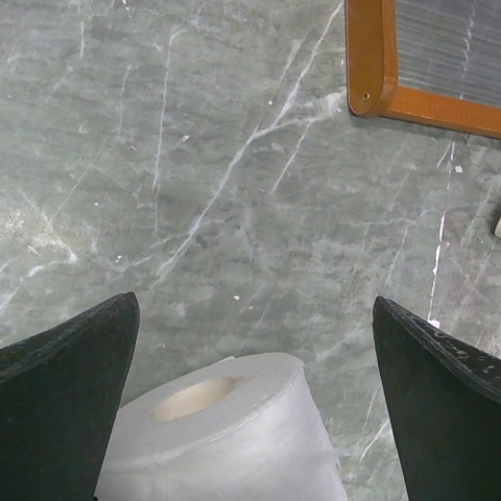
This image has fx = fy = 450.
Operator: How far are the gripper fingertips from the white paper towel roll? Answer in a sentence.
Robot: It measures 5 centimeters.
